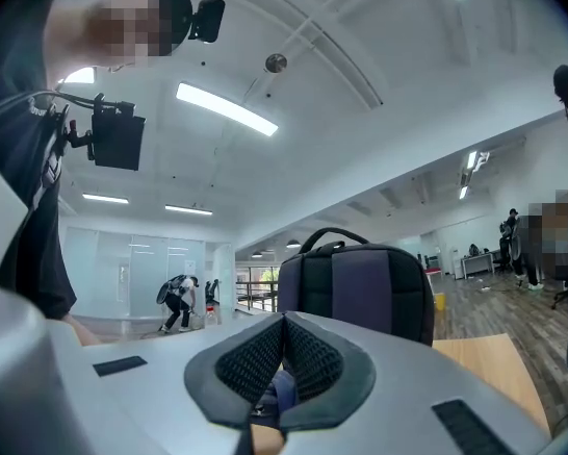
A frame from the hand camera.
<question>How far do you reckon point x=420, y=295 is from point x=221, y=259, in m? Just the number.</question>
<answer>5.69</answer>
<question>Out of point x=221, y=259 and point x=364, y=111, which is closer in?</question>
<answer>point x=364, y=111</answer>
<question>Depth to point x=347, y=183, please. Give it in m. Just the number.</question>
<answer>2.35</answer>
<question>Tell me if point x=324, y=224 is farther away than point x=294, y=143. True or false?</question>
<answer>True</answer>
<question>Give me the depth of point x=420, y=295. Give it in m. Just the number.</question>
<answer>0.16</answer>
